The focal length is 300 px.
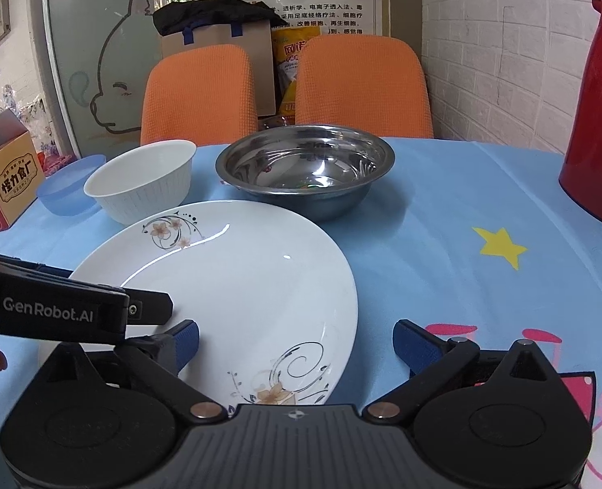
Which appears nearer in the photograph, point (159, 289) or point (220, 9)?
point (159, 289)

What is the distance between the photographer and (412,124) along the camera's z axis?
0.722 m

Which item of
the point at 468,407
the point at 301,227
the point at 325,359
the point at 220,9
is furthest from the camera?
the point at 220,9

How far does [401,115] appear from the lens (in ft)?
2.355

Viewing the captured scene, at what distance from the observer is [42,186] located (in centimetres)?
26.4

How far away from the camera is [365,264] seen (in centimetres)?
19.2

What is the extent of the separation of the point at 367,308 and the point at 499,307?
85mm

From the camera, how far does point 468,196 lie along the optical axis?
251 millimetres

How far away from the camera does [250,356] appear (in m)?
0.142

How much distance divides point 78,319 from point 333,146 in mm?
240

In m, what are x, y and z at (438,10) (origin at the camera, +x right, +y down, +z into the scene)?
(0.471, -0.799, 0.721)

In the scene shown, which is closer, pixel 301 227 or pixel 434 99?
pixel 301 227

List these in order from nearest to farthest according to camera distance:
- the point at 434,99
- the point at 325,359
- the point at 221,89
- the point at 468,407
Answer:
the point at 468,407, the point at 325,359, the point at 221,89, the point at 434,99

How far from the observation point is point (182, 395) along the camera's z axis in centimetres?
5.9

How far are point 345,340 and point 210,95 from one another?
76.5cm

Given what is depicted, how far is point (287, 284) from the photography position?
0.168 m

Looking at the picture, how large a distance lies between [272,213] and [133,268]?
0.103m

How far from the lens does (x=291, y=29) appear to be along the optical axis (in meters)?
0.929

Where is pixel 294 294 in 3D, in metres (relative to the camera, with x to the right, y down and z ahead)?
(-0.004, 0.027, 0.161)

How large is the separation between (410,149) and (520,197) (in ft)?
0.471

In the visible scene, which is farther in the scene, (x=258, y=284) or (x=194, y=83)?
(x=194, y=83)

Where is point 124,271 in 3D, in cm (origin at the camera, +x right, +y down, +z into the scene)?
(-11.9, 1.8, 18.0)

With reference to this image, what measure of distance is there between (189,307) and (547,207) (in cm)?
33.6
